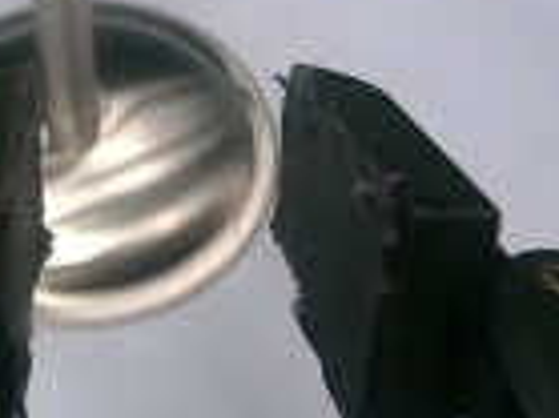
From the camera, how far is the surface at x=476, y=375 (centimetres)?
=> Looks like 8.1 cm.
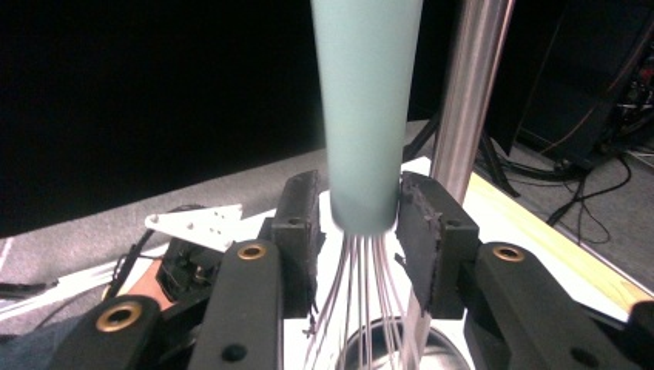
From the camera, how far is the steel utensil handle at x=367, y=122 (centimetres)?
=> Looks like 7.9 cm.
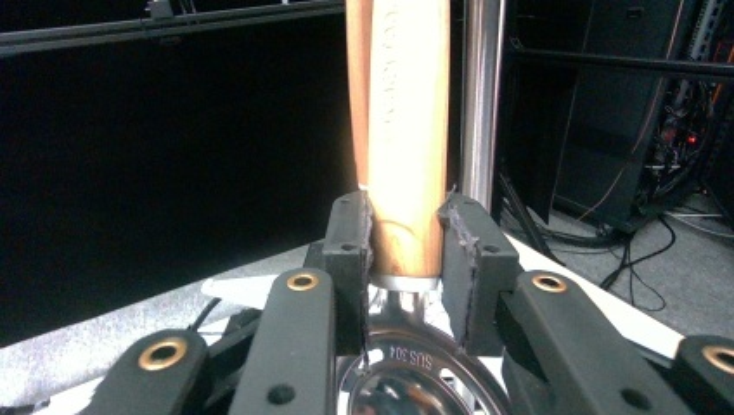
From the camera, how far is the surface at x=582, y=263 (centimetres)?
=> Looks like 148.8 cm.
